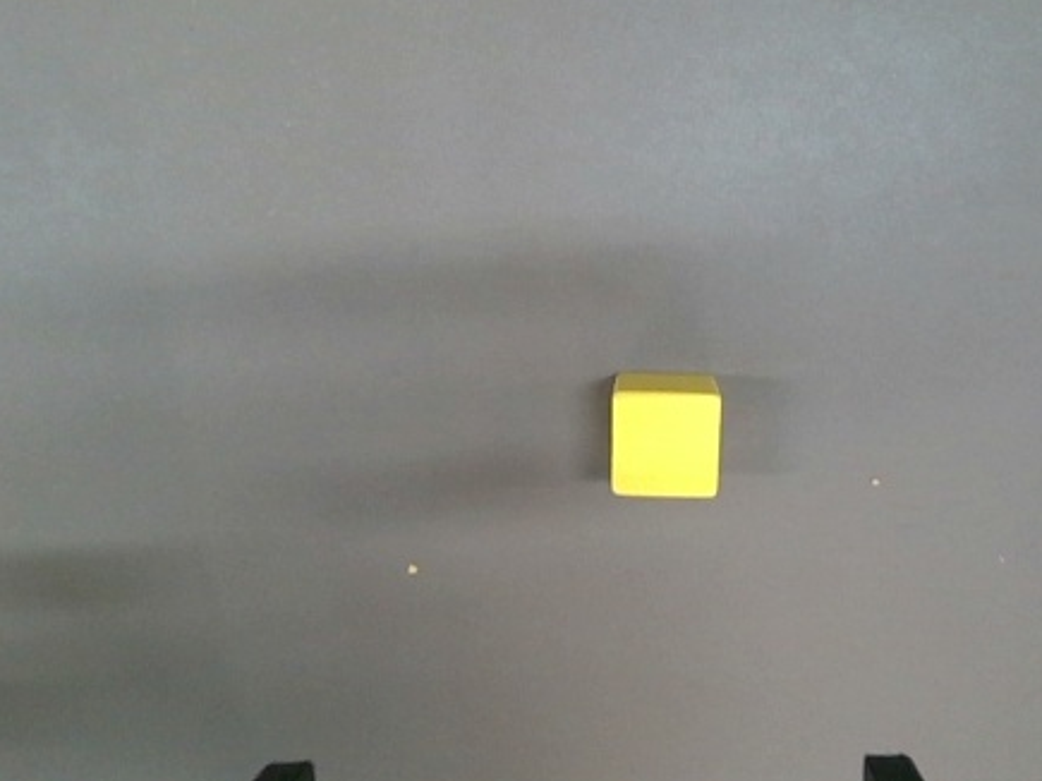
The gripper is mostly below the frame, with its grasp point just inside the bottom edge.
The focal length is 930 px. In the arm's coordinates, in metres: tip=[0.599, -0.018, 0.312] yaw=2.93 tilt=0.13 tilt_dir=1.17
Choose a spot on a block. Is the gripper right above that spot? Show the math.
Block: at (669, 437)
Going straight down, the gripper lands at: (636, 427)
Offset right in the picture ≈ 0.015 m
Offset up in the picture ≈ -0.004 m
Picture right, in the arm's axes = (cos(yaw), sin(yaw)) = (cos(2.93), sin(2.93)) = (-0.978, 0.210)
Picture up, in the arm's axes = (-sin(yaw), cos(yaw)) = (-0.210, -0.978)
Move = offset right × picture right + offset up × picture up = 0.015 × (-0.978, 0.210) + (-0.004) × (-0.210, -0.978) = (-0.014, 0.007) m
New position = tip + move = (0.599, -0.018) + (-0.014, 0.007) = (0.585, -0.011) m
Distance to move = √((-0.014)² + 0.007²) = 0.016 m
Lined up (within 0.02 m)? 0.016 < 0.02, so yes
